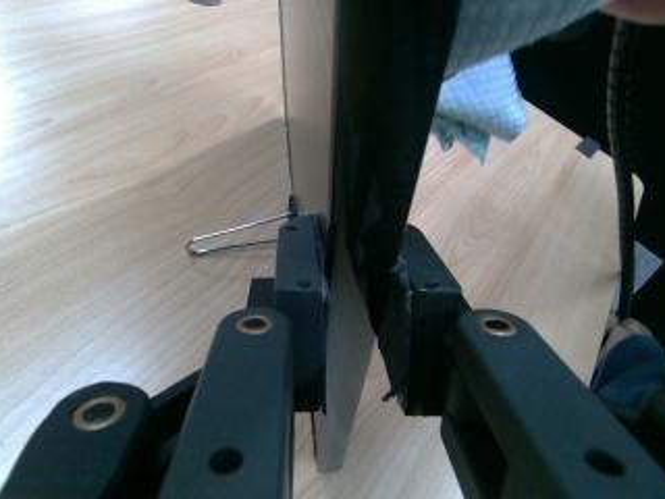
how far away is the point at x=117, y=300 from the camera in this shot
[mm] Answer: Around 249 millimeters.
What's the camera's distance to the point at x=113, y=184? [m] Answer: Around 0.295 meters.
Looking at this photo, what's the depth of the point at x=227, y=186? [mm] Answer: Around 331 millimeters.
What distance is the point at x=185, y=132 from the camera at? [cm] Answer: Around 34.9 centimeters.
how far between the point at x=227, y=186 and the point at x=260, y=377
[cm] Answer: Around 28.4 centimeters.
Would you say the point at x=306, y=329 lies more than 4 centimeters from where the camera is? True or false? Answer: True.
